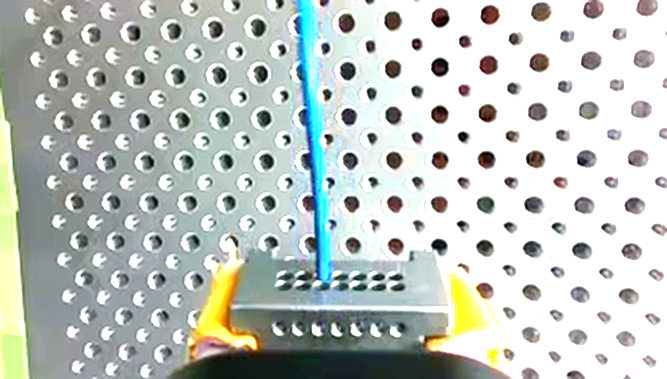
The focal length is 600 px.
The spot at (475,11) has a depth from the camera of 252mm.
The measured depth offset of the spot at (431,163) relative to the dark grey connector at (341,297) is 162mm.
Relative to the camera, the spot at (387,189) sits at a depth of 274mm.
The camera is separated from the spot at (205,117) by 283mm.
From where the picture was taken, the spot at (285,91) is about 276mm away.
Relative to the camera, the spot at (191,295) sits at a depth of 303mm.
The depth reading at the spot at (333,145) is 274mm.
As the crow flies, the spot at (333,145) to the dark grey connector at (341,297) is 172mm.
